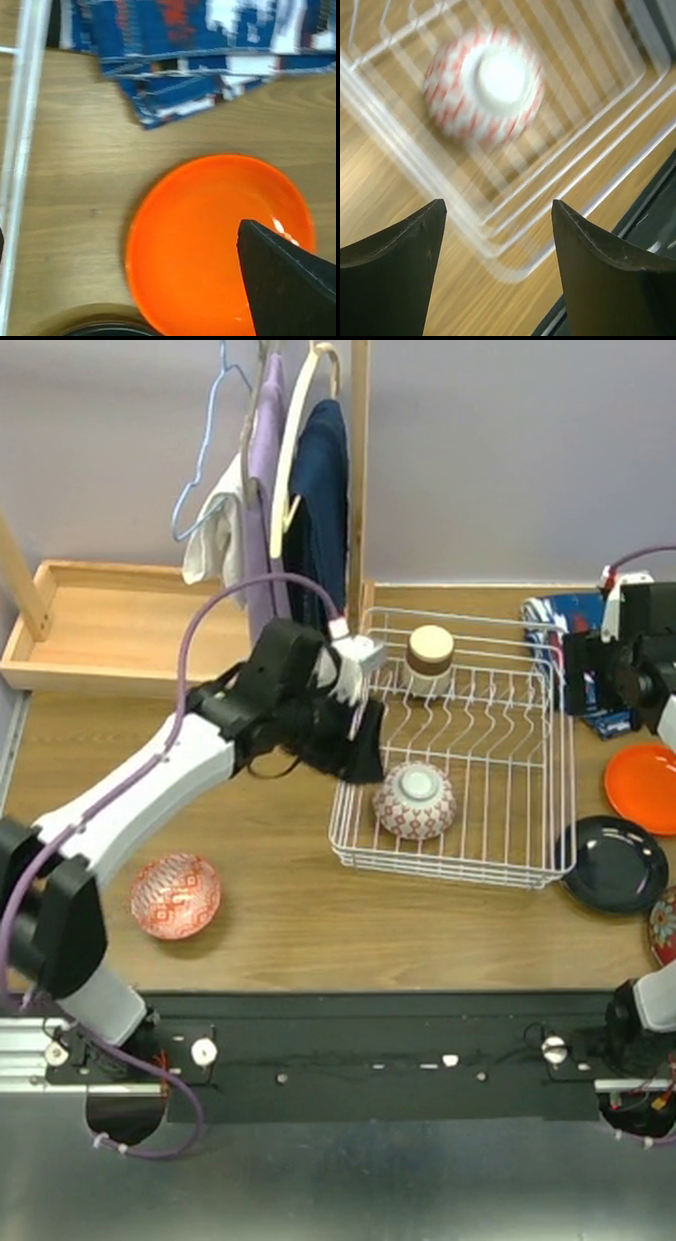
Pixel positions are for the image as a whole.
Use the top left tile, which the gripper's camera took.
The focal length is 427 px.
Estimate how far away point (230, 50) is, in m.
0.28
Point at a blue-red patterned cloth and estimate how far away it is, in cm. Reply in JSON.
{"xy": [208, 0], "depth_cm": 27.7}
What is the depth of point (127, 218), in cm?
32.1
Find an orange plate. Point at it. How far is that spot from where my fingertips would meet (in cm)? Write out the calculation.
Where the fingertips would meet: pixel (117, 231), depth ≈ 14.9 cm
Orange plate: pixel (208, 247), depth ≈ 33.1 cm
Forward = object depth - fingertip depth = 33.1 - 14.9 = 18.2 cm
Right of the fingertips ≈ 6.3 cm
Down from the fingertips ≈ 3.7 cm
Distance = sqrt(forward^2 + right^2 + down^2) = sqrt(18.2^2 + 6.3^2 + 3.7^2) = 19.6 cm
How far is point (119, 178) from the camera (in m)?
0.32
